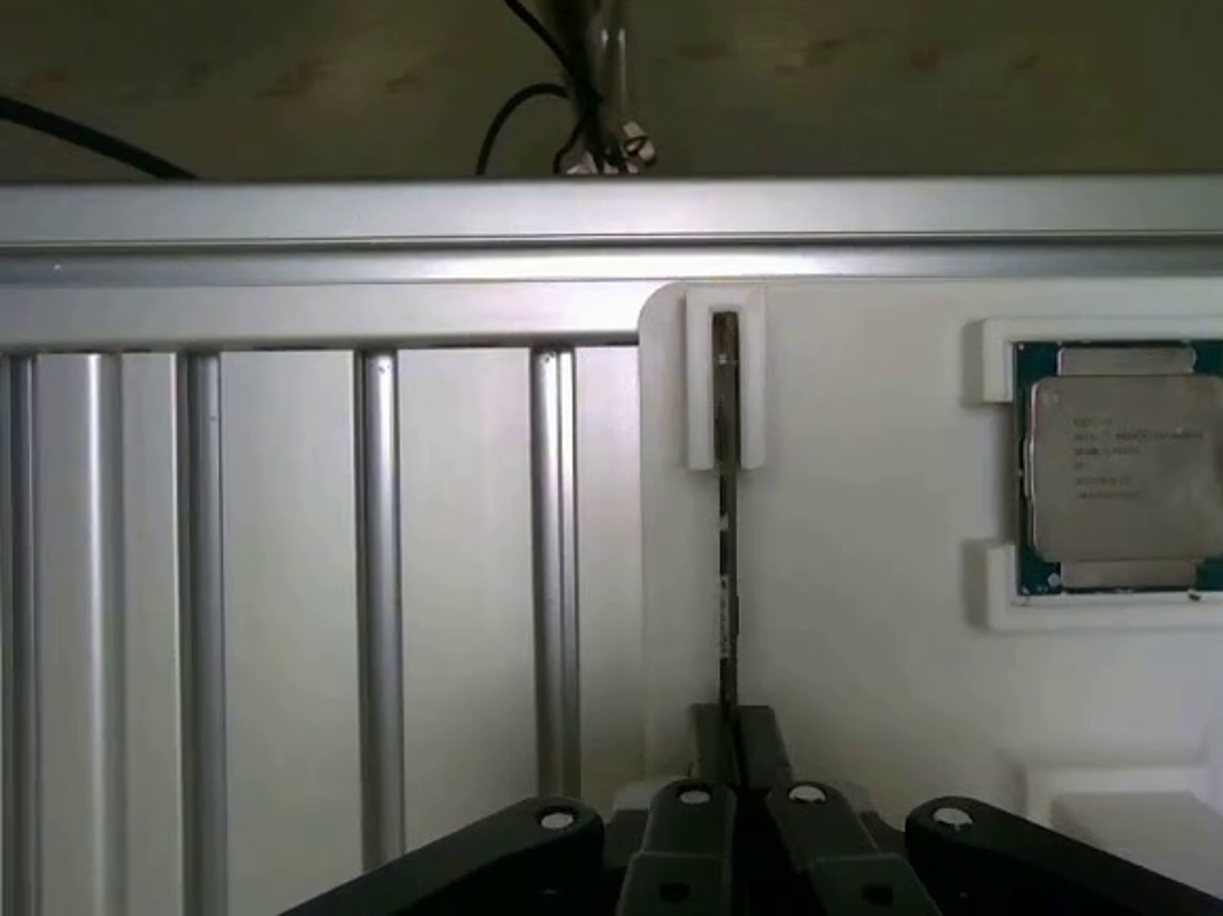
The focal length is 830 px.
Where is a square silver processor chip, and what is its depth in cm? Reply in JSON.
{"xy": [1123, 464], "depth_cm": 16.7}
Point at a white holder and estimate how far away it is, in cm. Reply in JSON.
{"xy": [861, 620], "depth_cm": 17.8}
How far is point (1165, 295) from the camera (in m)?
0.18
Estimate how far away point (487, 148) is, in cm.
104.6
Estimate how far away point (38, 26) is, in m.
1.05
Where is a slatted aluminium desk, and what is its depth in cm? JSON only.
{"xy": [274, 578], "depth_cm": 18.4}
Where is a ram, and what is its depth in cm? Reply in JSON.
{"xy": [723, 535], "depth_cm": 17.6}
